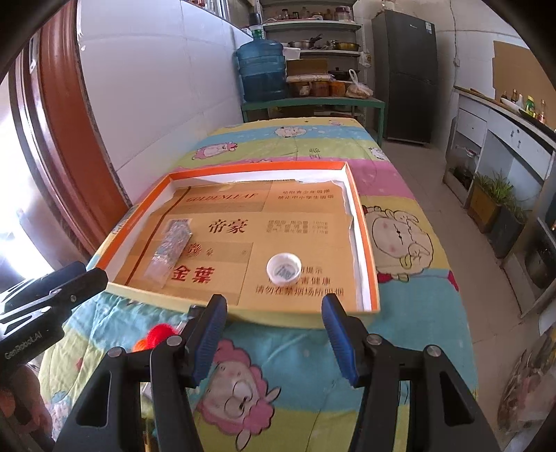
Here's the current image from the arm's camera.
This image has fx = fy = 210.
width of the white cap at (284, 266) in scene: 1.2 in.
the cartoon cloth at (275, 389) vs the white cap at (284, 266) nearer camera: The cartoon cloth.
